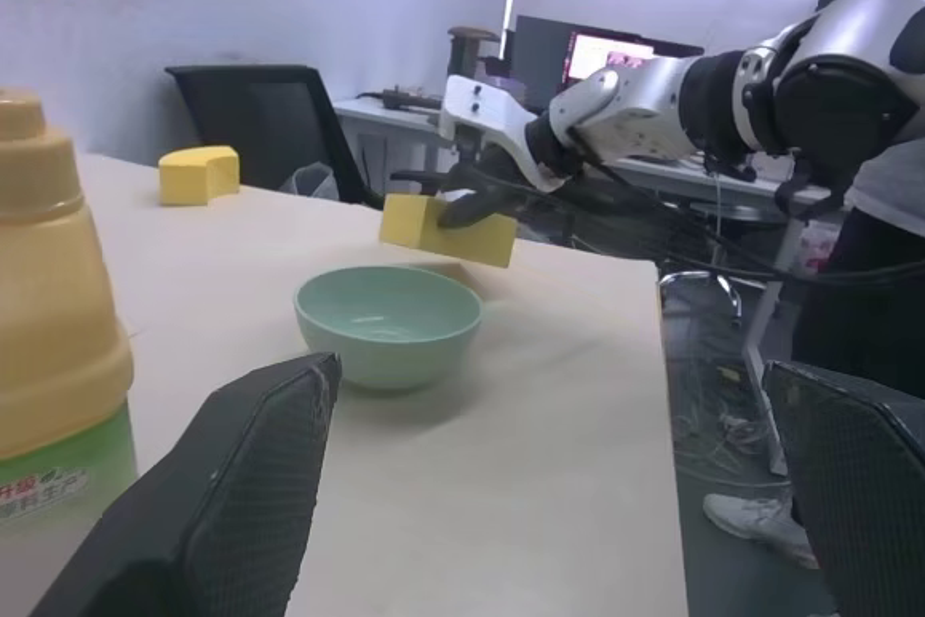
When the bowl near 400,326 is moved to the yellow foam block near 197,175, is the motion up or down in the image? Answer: Up.
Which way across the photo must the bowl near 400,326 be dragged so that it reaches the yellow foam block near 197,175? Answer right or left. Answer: Left.
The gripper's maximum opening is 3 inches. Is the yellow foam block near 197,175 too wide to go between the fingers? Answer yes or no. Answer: Yes.
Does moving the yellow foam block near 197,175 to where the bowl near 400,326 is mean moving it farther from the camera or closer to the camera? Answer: Closer.
